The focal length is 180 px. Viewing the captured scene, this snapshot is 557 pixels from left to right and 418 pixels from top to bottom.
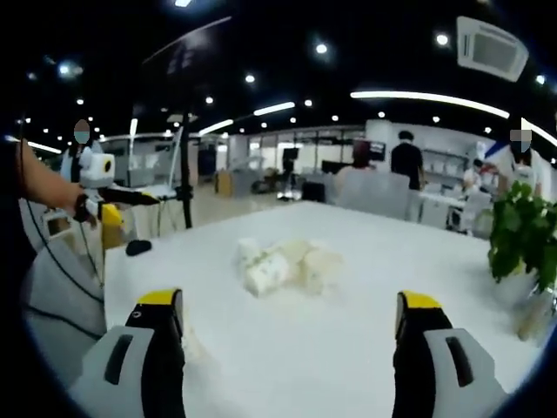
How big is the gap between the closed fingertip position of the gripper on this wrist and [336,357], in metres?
0.181

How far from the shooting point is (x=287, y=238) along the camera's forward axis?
25.32 inches

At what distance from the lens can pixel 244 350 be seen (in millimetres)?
209

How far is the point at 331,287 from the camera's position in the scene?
37.4cm

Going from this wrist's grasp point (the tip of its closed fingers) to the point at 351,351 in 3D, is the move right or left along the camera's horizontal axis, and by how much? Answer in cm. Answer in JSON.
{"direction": "right", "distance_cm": 8.5}

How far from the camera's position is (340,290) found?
0.362 metres

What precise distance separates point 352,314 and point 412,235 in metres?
0.592

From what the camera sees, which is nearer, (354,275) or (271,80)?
(354,275)

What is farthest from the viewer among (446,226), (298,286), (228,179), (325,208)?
(228,179)

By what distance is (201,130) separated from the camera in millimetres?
5404

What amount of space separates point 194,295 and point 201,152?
6.157 metres

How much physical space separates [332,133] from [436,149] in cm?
323.6

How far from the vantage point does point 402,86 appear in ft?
7.682

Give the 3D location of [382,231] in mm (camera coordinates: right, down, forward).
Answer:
(417, 85, 731)

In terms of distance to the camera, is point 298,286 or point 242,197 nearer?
point 298,286

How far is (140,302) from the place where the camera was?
0.210 feet

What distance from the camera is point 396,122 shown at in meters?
3.917

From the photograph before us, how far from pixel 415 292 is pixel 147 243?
769 mm

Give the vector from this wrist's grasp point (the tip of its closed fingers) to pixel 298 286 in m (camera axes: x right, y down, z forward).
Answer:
(0.014, 0.107, 0.248)

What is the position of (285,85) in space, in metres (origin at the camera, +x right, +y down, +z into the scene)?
(-0.028, -2.673, 3.254)

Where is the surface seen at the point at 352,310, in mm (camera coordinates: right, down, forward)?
(124, 186, 298)

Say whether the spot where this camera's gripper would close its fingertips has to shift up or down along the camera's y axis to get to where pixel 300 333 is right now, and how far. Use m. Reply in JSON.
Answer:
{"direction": "down", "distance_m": 0.140}

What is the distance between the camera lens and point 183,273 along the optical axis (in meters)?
0.384

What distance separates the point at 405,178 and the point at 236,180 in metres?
4.984

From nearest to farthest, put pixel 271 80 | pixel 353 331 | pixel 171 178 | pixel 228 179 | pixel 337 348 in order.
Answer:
pixel 337 348, pixel 353 331, pixel 171 178, pixel 271 80, pixel 228 179

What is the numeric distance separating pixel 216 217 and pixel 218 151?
2971 millimetres

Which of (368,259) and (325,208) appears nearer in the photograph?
(368,259)
